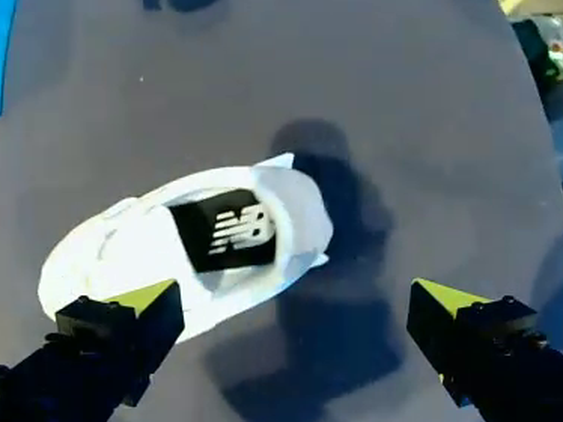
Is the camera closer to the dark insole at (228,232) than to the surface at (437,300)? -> No
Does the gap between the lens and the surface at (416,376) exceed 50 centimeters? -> No
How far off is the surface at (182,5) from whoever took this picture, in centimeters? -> About 26.7 centimeters
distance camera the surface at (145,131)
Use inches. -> About 10.8 inches
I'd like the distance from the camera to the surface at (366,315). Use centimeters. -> About 26.7 centimeters
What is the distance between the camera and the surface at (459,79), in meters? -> About 0.249 meters
